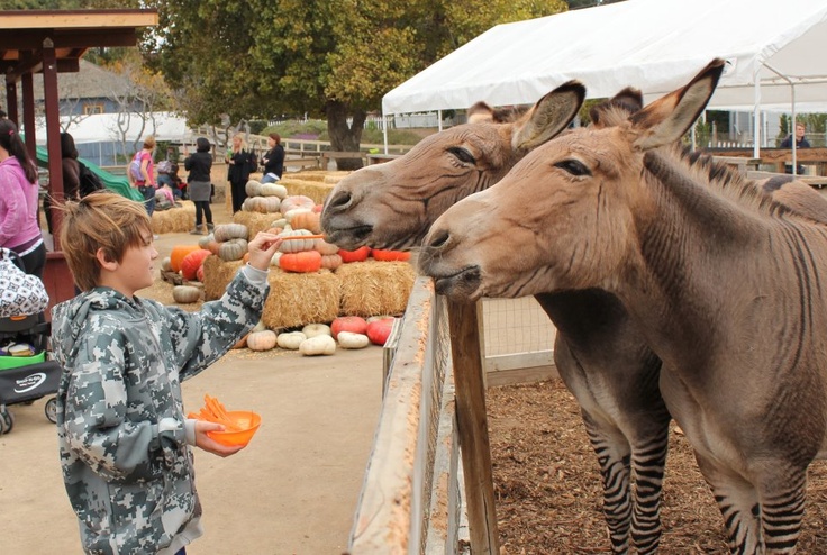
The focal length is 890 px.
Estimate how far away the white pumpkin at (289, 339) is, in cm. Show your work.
Endpoints: (276, 339), (306, 339)
Real size ~ 31.9 cm
Apparent size = 306 - 276 = 30 px
Depth = focal length * real size / apparent size = 890 * 31.9 / 30 = 946.4 cm
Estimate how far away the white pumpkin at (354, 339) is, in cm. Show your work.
Endpoints: (336, 338), (369, 343)
Real size ~ 35.8 cm
Apparent size = sqrt((369 - 336)**2 + (343 - 338)**2) = 33 px
Depth = focal length * real size / apparent size = 890 * 35.8 / 33 = 965.5 cm
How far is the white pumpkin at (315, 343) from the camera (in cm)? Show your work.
Endpoints: (299, 346), (336, 344)
Real size ~ 38.8 cm
Apparent size = sqrt((336 - 299)**2 + (346 - 344)**2) = 37 px
Depth = focal length * real size / apparent size = 890 * 38.8 / 37 = 933.3 cm
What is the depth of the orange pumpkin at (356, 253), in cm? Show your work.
Endpoints: (338, 254), (371, 250)
Real size ~ 39.5 cm
Apparent size = sqrt((371 - 338)**2 + (254 - 250)**2) = 33 px
Depth = focal length * real size / apparent size = 890 * 39.5 / 33 = 1065.3 cm
